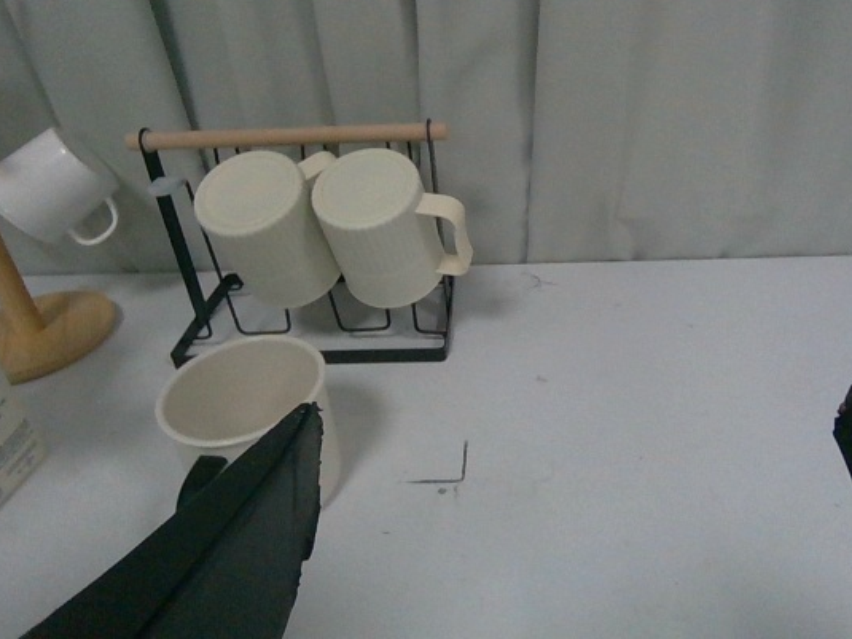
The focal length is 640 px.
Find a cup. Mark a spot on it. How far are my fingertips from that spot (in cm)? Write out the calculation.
Where the fingertips would meet: pixel (552, 406), depth ~ 10.0 cm
Cup: pixel (376, 212), depth ~ 41.6 cm
Ahead = object depth - fingertip depth = 41.6 - 10.0 = 31.6 cm
Right of the fingertips ~ -9.0 cm
Down from the fingertips ~ -5.6 cm
Total distance = sqrt(ahead**2 + right**2 + down**2) = sqrt(31.6**2 + (-9.0)**2 + (-5.6)**2) = 33.3 cm
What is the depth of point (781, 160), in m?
0.566
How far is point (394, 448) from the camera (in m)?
0.436
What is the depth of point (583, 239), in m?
0.622
